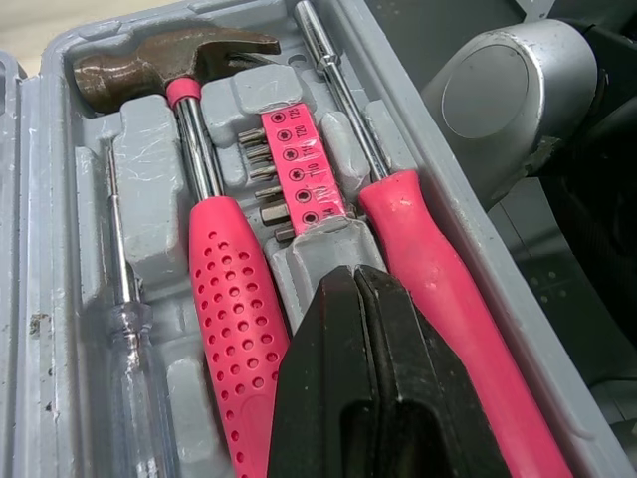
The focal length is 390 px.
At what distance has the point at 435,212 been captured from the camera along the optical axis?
0.109m

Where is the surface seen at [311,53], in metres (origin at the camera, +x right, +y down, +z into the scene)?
(-0.003, -0.068, 0.142)

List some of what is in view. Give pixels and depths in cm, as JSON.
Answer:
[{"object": "hammer", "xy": [204, 200], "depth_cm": 11.2}, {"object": "pink screwdriver", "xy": [438, 279], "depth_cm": 9.4}]

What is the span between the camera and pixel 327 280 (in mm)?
86

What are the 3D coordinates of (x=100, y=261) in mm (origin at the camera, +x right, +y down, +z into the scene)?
(-59, 5, 104)

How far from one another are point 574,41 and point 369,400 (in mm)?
249

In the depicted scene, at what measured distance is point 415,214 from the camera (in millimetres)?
103

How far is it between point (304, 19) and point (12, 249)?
0.122m

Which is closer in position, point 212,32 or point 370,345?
point 370,345

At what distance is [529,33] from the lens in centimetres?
22.3

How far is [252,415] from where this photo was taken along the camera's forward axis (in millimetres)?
89

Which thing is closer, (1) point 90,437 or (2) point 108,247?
(1) point 90,437

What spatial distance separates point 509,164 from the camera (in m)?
0.244

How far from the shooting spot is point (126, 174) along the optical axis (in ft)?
0.375

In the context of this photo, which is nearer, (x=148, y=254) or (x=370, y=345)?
(x=370, y=345)

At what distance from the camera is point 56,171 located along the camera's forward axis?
11.2 cm

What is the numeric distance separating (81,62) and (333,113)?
0.091 meters

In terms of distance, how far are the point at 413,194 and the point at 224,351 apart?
0.063 metres
